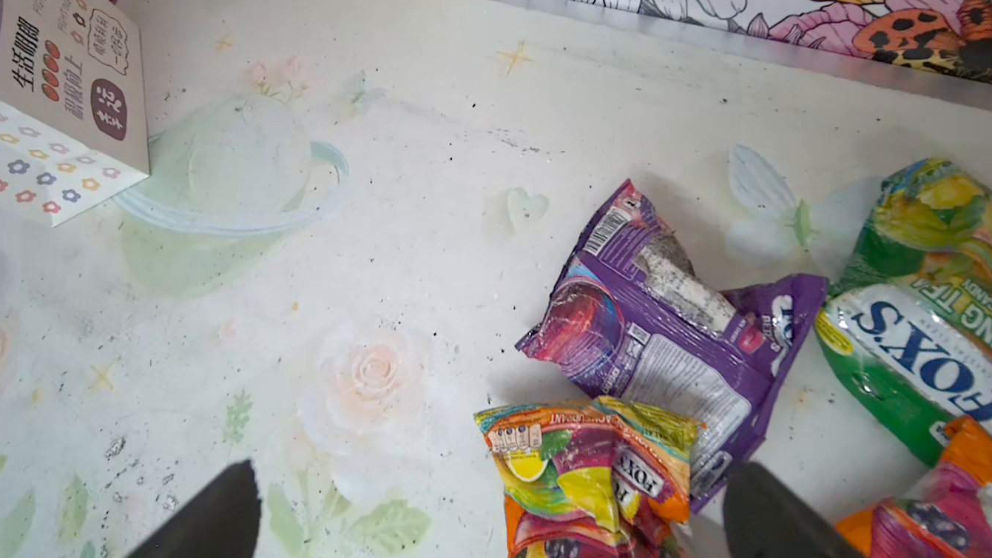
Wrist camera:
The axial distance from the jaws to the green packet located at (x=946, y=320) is 13.0 cm.
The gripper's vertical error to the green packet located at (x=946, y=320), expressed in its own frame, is 6.8 cm down.
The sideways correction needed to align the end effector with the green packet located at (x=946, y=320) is 22.6 cm right.
